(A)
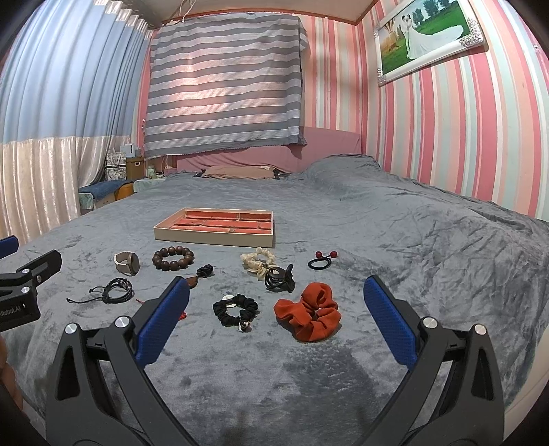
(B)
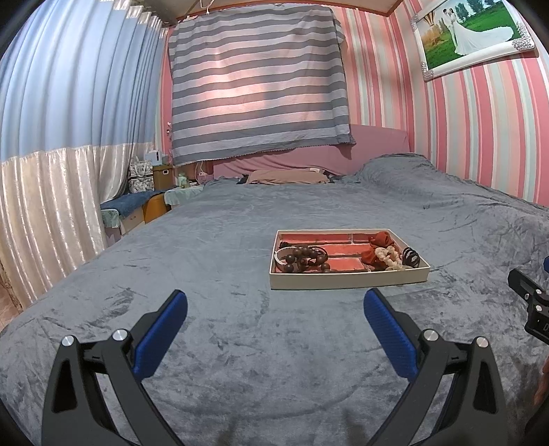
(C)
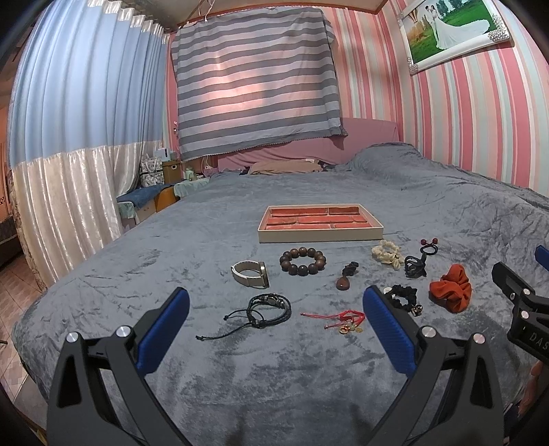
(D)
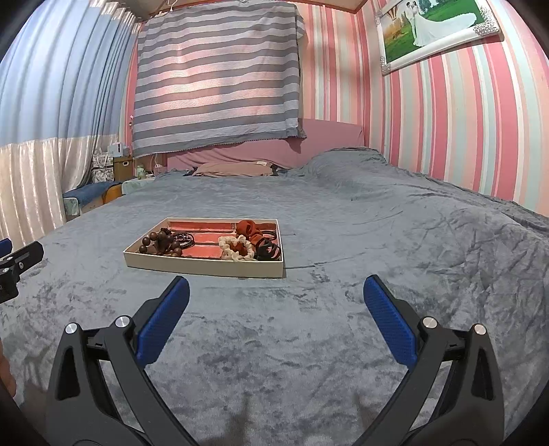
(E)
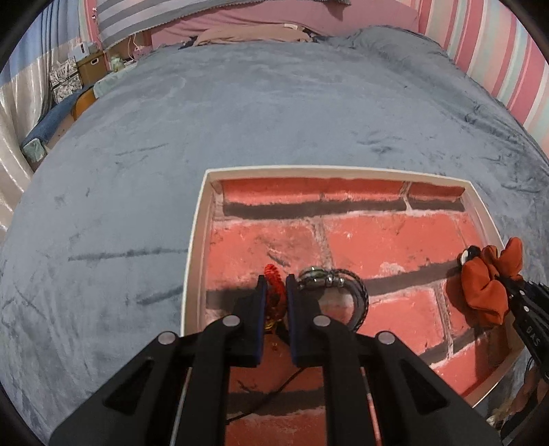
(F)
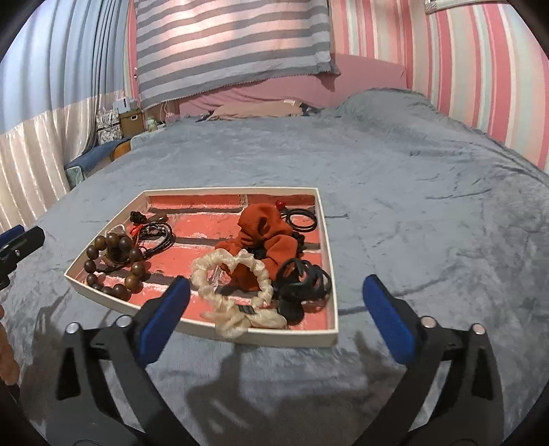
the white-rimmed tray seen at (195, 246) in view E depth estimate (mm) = 138
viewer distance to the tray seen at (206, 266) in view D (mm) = 361
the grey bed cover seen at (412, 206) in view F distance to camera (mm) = 338
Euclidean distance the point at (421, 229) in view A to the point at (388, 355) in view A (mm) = 422
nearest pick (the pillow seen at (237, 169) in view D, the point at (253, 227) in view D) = point at (253, 227) in view D
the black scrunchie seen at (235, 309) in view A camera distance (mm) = 307
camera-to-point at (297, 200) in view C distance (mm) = 931
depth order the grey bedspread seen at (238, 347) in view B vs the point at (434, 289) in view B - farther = point at (434, 289) in view B
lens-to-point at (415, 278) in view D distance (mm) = 332
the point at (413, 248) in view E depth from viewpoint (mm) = 173
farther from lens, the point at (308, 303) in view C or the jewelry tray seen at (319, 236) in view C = jewelry tray seen at (319, 236) in view C
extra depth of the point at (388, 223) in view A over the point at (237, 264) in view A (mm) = 166
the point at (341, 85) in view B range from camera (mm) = 1620
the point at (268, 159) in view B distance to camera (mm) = 1939
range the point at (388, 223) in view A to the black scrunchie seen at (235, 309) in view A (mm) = 531
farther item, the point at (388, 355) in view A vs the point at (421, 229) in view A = point at (421, 229) in view A
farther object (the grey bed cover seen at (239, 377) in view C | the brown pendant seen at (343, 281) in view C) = brown pendant
